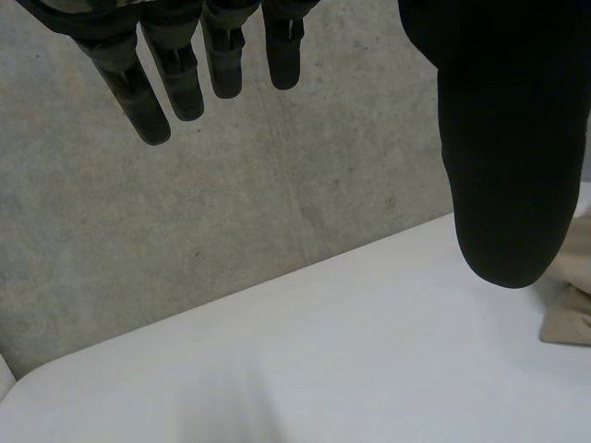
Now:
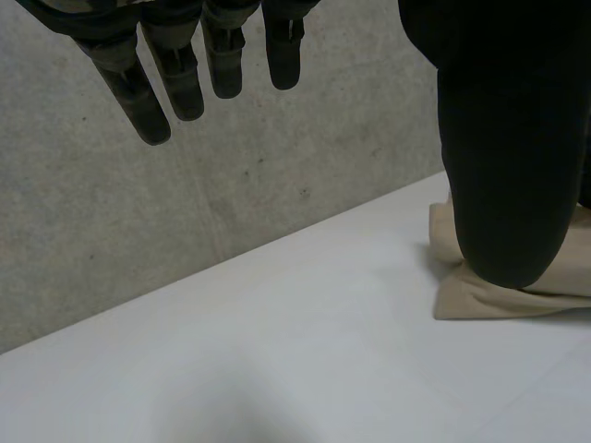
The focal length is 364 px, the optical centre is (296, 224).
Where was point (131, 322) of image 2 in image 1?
[231, 316]
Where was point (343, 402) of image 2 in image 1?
[451, 414]
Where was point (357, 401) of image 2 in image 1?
[465, 414]
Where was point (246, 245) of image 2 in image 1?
[332, 250]
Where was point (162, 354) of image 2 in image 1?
[266, 349]
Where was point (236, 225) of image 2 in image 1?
[324, 231]
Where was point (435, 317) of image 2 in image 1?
[541, 340]
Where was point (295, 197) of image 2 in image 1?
[380, 205]
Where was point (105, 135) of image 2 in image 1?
[215, 145]
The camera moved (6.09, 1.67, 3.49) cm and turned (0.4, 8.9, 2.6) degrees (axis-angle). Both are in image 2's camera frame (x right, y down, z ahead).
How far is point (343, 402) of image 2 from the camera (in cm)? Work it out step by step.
Match in image 1: (451, 414)
Lens distortion: small
Corrected for the turn = (451, 414) rotated by (-0.4, -8.9, -2.6) degrees = (396, 401)
Parallax in x = 396 - 343 = 53 px
Pixels from centre = 396 - 296 = 100 px
Depth = (focal length * move right - pixels from centre * move ahead) / parallax = (364 * 6.09 - 100 * 3.49) / 53 = (2216.76 - 349) / 53 = 1867.76 / 53 = 35.2 cm
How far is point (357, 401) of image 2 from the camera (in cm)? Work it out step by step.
Match in image 1: (465, 414)
Lens distortion: small
Corrected for the turn = (465, 414) rotated by (-0.4, -8.9, -2.6) degrees = (409, 400)
Parallax in x = 409 - 357 = 52 px
Pixels from centre = 409 - 296 = 113 px
Depth = (focal length * move right - pixels from centre * move ahead) / parallax = (364 * 6.09 - 113 * 3.49) / 52 = (2216.76 - 394.37) / 52 = 1822.39 / 52 = 35.0 cm
